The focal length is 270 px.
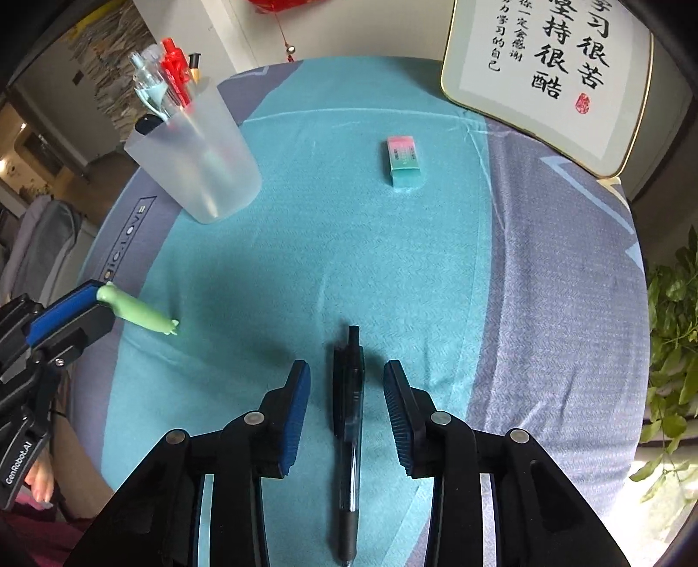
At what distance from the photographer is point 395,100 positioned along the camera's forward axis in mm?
207

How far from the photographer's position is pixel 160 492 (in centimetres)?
4.2

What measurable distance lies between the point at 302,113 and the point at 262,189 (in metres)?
0.109

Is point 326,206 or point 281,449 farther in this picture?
point 326,206

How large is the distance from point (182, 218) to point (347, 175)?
0.148 m

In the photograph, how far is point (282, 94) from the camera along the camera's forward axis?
251 millimetres

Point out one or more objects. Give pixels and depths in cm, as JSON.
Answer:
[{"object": "cloth-covered table", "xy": [545, 262], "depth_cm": 13.2}, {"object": "black pen", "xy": [349, 419], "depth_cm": 11.6}, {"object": "pink-and-teal eraser", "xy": [404, 159], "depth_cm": 16.3}]

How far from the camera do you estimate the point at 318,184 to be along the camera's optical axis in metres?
0.180

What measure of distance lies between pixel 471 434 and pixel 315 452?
3.28 inches

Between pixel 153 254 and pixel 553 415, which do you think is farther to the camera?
pixel 153 254

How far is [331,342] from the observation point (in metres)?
0.139

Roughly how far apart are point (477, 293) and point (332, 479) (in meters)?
0.124

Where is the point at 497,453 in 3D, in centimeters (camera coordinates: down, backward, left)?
(4.9, -6.4, -4.7)

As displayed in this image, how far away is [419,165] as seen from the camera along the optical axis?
0.562 feet

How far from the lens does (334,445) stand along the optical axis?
4.71 inches

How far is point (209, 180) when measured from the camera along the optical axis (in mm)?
150

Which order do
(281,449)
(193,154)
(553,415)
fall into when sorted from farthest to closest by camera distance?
1. (193,154)
2. (553,415)
3. (281,449)

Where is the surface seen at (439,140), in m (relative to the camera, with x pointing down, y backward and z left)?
(-0.125, -0.178, -0.074)
